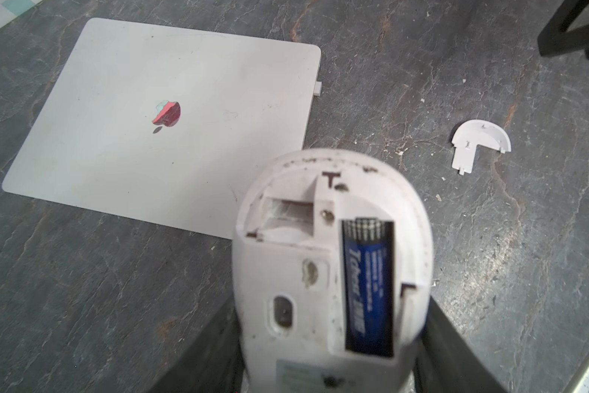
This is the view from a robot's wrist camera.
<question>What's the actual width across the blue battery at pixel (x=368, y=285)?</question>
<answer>0.5 in</answer>
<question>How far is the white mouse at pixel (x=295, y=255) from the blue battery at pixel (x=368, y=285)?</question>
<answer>0.8 in</answer>
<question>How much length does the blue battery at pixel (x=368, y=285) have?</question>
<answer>1.5 in</answer>
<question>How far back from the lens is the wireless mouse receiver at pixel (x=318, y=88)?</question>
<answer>11.0 in</answer>
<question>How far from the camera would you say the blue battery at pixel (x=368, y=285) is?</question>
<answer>2.7 in</answer>
